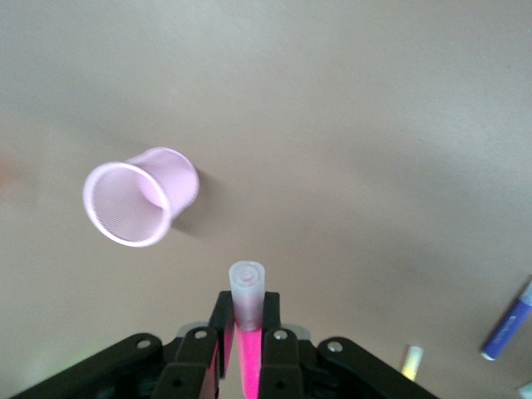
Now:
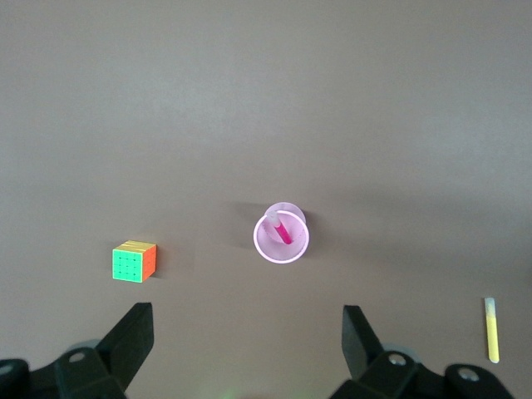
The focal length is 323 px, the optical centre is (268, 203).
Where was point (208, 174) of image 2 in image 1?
[63, 72]
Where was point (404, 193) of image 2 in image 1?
[350, 184]
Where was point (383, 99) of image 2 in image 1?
[362, 20]
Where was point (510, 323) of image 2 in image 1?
[430, 380]
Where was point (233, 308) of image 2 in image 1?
[87, 271]
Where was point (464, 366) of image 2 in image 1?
on the gripper
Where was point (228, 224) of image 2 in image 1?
[87, 157]
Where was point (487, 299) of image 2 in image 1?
[413, 348]
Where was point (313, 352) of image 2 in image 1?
hidden
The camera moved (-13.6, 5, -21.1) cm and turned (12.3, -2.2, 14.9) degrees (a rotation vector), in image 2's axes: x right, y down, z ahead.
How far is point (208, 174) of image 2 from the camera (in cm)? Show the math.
Same point in image 1: (63, 72)
Lens distortion: small
With the camera's turn undone = (63, 72) rotated by (-12.3, 2.2, -14.9) degrees = (72, 199)
Shift in x = 72 − 208 = -136 px
Pixels from centre = 72 − 268 = -196 px
Depth = (focal length × move right − pixels from centre × move ahead) / shift = (323 × (-13.6) − (-196) × (-21.1)) / (-136) = (-4392.8 − 4135.6) / (-136) = -8528.4 / (-136) = 62.7 cm
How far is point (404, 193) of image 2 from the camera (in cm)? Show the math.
Same point in image 1: (350, 184)
Lens distortion: small
With the camera's turn undone = (350, 184) rotated by (-12.3, 2.2, -14.9) degrees = (365, 231)
Shift in x = 365 − 404 = -39 px
Pixels from centre = 365 − 268 = 97 px
Depth = (focal length × move right − pixels from centre × move ahead) / shift = (323 × (-13.6) − 97 × (-21.1)) / (-39) = (-4392.8 − (-2046.7)) / (-39) = -2346.1 / (-39) = 60.2 cm
